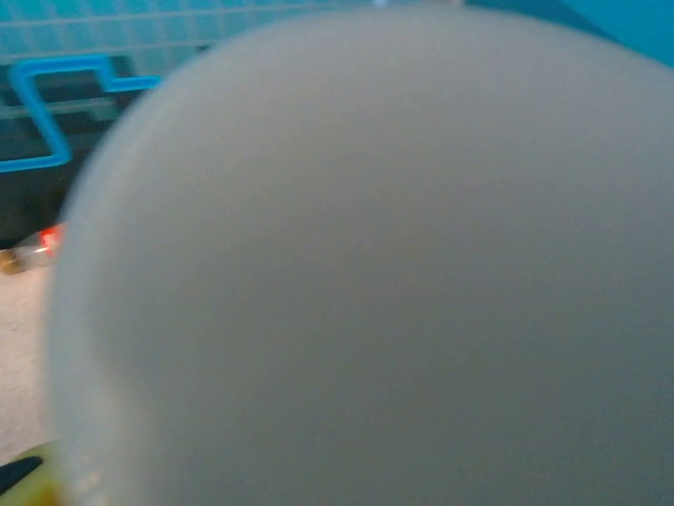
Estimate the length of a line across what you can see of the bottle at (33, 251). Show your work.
Actual size ≈ 5.2 cm
Endpoints: (27, 237), (40, 266)
Size in the image = √((40 - 27)² + (266 - 237)²) = 32 px
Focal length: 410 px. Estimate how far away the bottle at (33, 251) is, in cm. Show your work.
Distance from the camera = focal length · actual size / size in the image = 410 · 5.2 / 32 = 66.6 cm
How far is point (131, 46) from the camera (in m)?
0.518
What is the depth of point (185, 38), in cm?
52.4
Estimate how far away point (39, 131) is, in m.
0.570
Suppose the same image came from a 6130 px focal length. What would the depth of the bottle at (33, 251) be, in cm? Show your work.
Distance from the camera = focal length · actual size / size in the image = 6130 · 5.2 / 32 = 996.1 cm
